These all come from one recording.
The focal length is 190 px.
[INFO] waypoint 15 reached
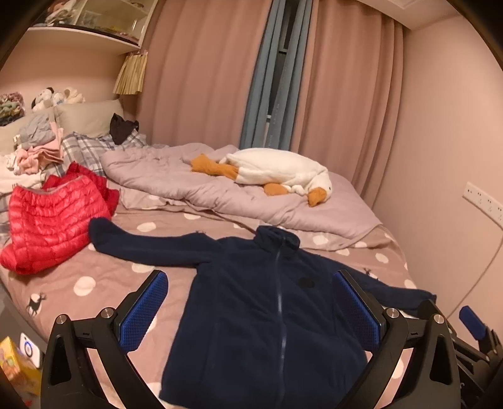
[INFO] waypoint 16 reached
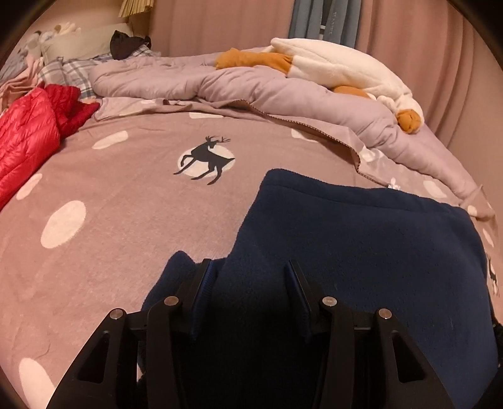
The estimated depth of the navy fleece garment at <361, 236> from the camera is 119mm.
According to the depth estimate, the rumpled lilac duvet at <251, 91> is 319mm from the camera.
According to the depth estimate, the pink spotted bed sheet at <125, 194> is 170mm from the camera.
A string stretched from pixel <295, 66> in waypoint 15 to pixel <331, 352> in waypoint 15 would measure 1612mm.
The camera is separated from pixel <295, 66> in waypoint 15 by 1095mm.
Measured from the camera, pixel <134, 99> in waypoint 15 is 1295mm away.
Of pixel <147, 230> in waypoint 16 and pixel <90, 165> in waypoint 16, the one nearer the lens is pixel <147, 230> in waypoint 16.
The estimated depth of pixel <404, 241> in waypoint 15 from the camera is 1024mm.
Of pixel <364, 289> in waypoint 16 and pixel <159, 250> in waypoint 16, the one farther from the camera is pixel <159, 250> in waypoint 16.
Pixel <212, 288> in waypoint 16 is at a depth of 101mm.
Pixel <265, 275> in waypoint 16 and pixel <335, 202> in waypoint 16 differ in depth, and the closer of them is pixel <265, 275> in waypoint 16.
